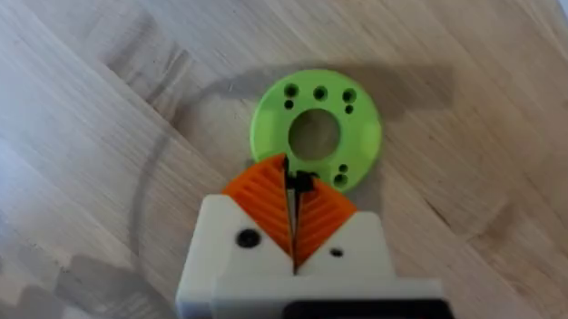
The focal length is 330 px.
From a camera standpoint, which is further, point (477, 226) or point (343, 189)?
point (477, 226)

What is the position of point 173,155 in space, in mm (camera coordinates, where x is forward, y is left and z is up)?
(239, 79, 3)

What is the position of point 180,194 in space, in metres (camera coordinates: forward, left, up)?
(0.244, 0.076, -0.026)

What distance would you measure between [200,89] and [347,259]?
0.505 ft

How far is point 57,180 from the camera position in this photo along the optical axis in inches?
9.48

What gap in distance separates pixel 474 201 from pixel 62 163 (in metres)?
0.303

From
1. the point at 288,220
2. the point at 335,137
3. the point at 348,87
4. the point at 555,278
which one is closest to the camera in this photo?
the point at 288,220

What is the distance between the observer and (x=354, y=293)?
0.111 m

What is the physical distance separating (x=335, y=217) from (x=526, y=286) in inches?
8.10

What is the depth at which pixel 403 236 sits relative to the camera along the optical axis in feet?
0.830

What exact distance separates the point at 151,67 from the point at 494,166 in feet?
0.844

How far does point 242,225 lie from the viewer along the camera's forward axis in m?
0.157

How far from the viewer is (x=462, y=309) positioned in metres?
0.264

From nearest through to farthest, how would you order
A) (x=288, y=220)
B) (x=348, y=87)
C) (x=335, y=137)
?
1. (x=288, y=220)
2. (x=348, y=87)
3. (x=335, y=137)

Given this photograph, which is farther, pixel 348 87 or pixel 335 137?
pixel 335 137

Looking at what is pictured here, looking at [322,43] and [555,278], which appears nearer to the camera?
[322,43]

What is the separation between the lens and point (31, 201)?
0.243 metres

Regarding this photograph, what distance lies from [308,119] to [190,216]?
0.112m

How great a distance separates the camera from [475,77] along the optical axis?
9.19 inches

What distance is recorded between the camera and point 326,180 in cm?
22.5

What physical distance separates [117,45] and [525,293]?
0.359 metres

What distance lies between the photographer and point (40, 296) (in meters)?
0.256

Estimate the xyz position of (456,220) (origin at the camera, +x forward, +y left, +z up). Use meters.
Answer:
(0.252, -0.132, -0.047)
